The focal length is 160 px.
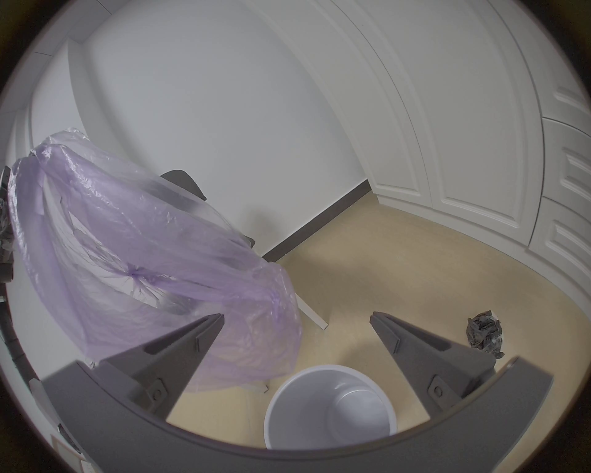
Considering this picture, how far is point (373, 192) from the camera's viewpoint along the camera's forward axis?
0.86 meters

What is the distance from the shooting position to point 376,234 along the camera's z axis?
0.74 metres

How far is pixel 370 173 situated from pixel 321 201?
1.187 ft

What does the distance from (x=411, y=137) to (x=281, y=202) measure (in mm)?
749

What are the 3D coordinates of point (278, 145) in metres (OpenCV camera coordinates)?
(-0.097, -0.529, 0.845)

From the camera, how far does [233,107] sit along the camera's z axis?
2.305 feet

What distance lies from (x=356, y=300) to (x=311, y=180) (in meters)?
0.73

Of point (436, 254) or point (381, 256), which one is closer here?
point (436, 254)

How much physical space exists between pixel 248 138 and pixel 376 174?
72.3 cm

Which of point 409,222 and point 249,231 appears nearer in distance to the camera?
point 409,222

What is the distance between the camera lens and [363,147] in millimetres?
681

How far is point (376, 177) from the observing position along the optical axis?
75.3 centimetres

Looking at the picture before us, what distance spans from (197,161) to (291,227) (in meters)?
0.70

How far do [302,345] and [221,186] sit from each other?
2.931 ft

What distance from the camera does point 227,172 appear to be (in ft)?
2.73

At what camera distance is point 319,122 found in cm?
83.8

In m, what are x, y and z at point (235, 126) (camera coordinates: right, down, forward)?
(-0.332, -0.616, 0.748)

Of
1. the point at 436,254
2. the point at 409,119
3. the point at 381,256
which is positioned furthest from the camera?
the point at 381,256

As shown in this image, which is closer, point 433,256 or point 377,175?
point 433,256

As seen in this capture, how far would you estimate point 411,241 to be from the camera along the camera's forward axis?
58.4 cm

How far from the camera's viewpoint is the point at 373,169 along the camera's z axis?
2.404 ft

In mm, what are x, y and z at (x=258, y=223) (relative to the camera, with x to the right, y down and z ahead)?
(-230, -84, 982)

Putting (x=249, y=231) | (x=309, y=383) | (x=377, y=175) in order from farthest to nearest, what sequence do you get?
(x=249, y=231) > (x=377, y=175) > (x=309, y=383)
